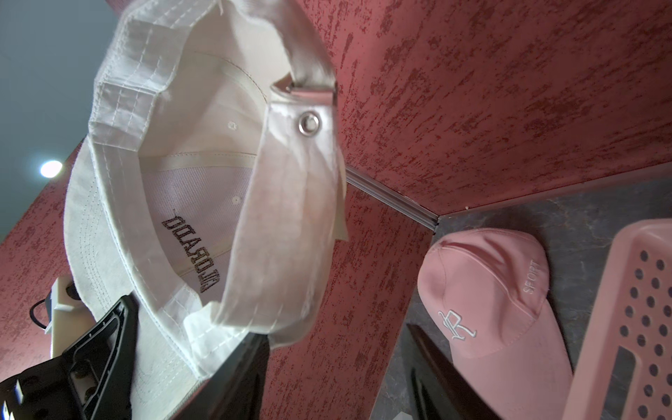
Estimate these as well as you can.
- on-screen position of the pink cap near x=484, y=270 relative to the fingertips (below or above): above
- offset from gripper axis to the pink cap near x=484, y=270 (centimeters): 20 right; 13 down
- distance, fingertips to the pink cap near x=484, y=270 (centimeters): 30
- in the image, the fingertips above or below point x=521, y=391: above
